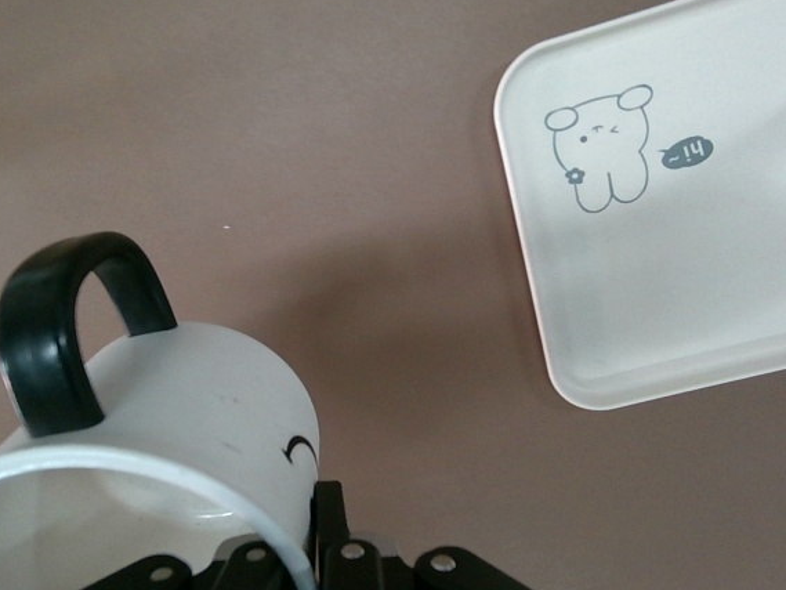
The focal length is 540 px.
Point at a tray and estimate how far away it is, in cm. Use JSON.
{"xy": [676, 290], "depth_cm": 32.2}
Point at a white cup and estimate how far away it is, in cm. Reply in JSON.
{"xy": [178, 413], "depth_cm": 12.0}
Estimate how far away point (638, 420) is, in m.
0.346
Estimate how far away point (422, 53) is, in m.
0.298
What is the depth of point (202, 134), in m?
0.314
